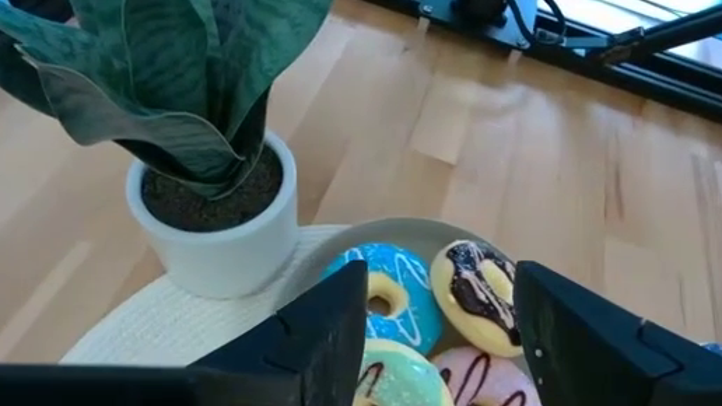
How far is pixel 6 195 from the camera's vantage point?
34.5 centimetres

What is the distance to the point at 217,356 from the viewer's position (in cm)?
6.3

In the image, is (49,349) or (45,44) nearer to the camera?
(45,44)

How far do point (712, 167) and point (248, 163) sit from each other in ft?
1.524

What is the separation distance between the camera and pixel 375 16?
518 mm

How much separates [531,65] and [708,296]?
290mm

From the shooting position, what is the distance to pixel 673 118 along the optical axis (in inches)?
18.66

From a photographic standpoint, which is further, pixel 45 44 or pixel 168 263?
pixel 168 263

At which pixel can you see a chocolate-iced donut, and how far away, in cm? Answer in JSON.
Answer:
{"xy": [477, 290], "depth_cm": 26.9}

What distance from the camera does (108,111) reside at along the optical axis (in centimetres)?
16.4

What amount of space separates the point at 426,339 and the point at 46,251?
26.7 centimetres

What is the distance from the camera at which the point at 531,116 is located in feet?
1.476

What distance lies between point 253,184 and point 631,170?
36.0 cm

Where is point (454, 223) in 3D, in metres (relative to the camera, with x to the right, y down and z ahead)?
(0.077, 0.017, 0.370)

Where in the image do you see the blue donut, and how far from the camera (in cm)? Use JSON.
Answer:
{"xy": [385, 293], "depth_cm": 30.1}

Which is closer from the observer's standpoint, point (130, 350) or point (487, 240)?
point (130, 350)

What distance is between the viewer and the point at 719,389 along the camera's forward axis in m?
0.048

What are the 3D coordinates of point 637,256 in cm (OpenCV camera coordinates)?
(23.6, 4.6, 37.0)

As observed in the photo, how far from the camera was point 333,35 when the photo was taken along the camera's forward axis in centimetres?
49.3
